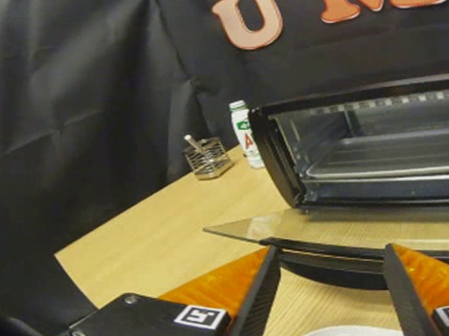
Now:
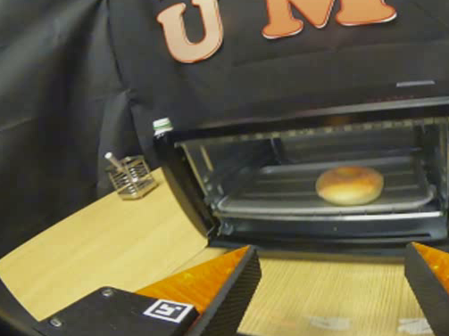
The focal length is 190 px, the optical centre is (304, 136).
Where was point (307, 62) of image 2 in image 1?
[369, 44]
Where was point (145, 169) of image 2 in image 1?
[221, 150]
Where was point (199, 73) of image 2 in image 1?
[262, 59]
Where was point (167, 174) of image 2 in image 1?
[263, 144]
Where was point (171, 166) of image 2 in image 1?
[268, 136]
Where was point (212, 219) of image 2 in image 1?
[299, 186]
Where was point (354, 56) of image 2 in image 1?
[412, 37]
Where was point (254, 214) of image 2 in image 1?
[342, 178]
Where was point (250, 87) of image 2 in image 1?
[314, 70]
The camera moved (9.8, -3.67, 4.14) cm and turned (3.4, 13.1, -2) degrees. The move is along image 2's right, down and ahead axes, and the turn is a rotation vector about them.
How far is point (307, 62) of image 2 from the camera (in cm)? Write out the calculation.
In image 1: (369, 44)
Lens distortion: too large to triangulate
Estimated depth: about 70.4 cm
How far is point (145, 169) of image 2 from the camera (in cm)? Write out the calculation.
In image 1: (221, 150)
Lens distortion: too large to triangulate
Estimated depth: about 46.8 cm
